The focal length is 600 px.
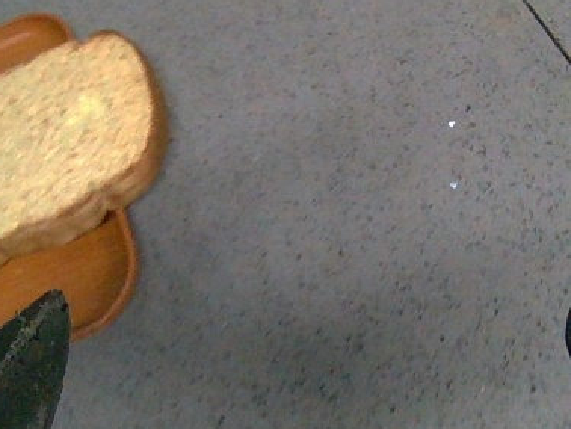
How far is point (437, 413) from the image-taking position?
9.68 inches

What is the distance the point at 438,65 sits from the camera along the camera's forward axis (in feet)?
1.050

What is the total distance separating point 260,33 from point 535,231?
0.614ft

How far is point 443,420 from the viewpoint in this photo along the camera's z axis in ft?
0.802

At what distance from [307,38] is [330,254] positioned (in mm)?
135

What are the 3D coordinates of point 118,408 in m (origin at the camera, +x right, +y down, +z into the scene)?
(-0.073, 0.084, 0.265)

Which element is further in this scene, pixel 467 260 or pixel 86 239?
pixel 86 239

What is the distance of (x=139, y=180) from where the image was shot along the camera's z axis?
288 millimetres

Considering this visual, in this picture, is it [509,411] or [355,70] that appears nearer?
[509,411]

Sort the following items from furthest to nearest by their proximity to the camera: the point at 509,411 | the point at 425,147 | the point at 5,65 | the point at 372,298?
the point at 5,65 > the point at 425,147 > the point at 372,298 > the point at 509,411

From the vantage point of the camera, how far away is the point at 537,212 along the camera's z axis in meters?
0.276

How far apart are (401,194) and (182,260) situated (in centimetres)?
11.0

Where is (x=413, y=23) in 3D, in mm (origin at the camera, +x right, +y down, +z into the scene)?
(72, -108, 336)

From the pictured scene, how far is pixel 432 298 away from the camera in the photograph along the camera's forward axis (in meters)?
0.266

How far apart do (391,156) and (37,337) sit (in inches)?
9.28

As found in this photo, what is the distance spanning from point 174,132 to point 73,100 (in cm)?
5.6

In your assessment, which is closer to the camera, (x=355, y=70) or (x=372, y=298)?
(x=372, y=298)

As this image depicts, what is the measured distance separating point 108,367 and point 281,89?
0.168m

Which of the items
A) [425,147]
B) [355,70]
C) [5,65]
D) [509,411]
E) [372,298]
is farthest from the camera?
[5,65]

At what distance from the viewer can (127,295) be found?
280 mm

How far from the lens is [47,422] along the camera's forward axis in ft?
0.303

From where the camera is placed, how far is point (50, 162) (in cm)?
29.7

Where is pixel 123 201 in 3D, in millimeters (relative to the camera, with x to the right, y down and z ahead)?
(-80, -6, 293)
